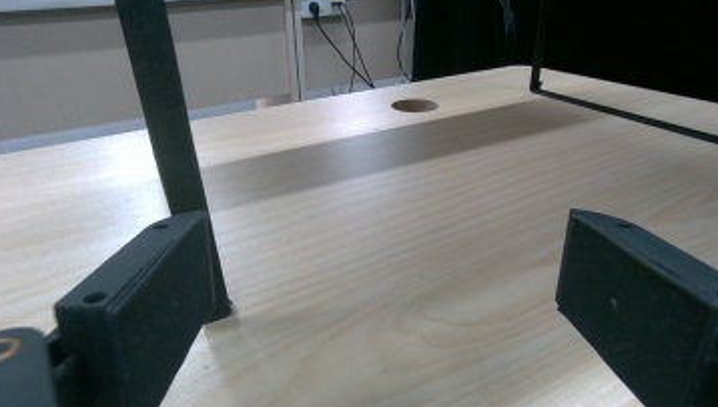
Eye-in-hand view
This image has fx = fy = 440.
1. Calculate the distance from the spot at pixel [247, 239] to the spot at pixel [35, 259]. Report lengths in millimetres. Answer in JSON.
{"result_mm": 98}
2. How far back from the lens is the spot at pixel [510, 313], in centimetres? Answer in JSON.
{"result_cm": 16.6}
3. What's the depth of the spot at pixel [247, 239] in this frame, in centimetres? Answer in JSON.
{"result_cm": 21.1}
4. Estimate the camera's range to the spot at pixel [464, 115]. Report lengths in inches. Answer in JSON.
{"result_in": 14.5}
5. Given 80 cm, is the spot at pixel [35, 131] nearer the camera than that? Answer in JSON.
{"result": false}
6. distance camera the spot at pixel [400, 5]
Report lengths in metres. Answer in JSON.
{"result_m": 1.608}
